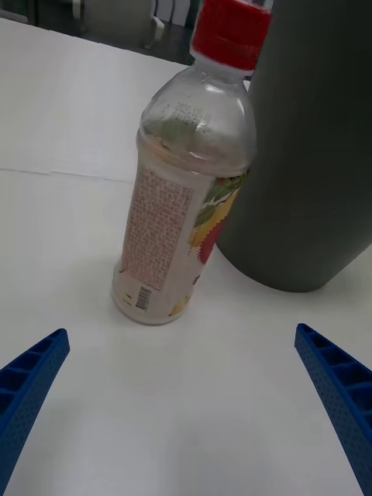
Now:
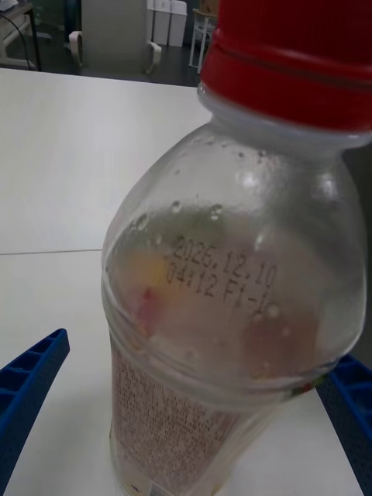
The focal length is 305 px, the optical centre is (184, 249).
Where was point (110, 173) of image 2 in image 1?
[113, 126]
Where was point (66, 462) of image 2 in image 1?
[80, 292]
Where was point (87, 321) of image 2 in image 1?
[94, 221]
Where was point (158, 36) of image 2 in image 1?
[161, 12]
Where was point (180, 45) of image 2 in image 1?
[182, 24]
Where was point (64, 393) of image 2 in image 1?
[78, 258]
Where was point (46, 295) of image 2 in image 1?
[63, 201]
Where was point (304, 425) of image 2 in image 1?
[238, 298]
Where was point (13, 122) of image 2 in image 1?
[28, 72]
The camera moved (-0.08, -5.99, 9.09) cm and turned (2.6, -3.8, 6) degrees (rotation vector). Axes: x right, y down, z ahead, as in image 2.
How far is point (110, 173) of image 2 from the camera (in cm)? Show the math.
In image 1: (113, 126)
Lens distortion: small
With the camera's turn undone = (113, 126) rotated by (-2.6, 3.8, -6) degrees = (124, 150)
Disparity in y = 150 − 173 = -23 px
Pixels from centre = 150 − 249 = -99 px
Depth = (focal length × move down − pixels from centre × move ahead) / disparity = (305 × (-5.99) − (-99) × 9.09) / (-23) = (-1826.95 − (-899.91)) / (-23) = -927.04 / (-23) = 40.3 cm
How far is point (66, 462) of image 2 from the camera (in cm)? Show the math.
In image 1: (80, 292)
Lens distortion: small
With the camera's turn undone = (80, 292) rotated by (-2.6, 3.8, -6) degrees = (107, 315)
Disparity in y = 315 − 462 = -147 px
Pixels from centre = 315 − 249 = 66 px
Depth = (focal length × move down − pixels from centre × move ahead) / disparity = (305 × (-5.99) − 66 × 9.09) / (-147) = (-1826.95 − 599.94) / (-147) = -2426.89 / (-147) = 16.5 cm
